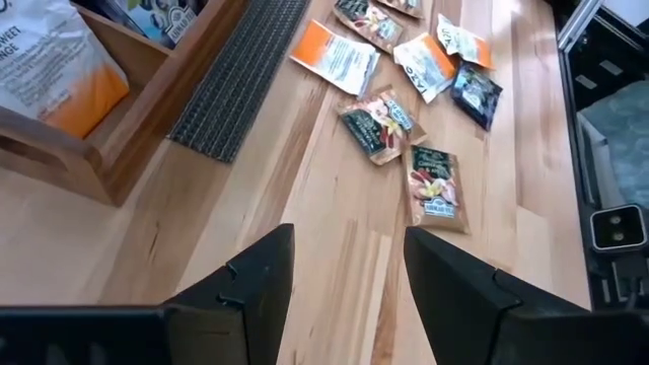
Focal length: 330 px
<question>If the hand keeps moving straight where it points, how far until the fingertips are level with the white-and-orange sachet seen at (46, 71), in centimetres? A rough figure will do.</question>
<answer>Around 7 cm forward.</answer>
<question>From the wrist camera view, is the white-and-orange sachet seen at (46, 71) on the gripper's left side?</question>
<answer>Yes.</answer>
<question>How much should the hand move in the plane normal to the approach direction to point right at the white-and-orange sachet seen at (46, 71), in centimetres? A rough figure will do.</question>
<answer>Go 15 cm left and 5 cm up.</answer>
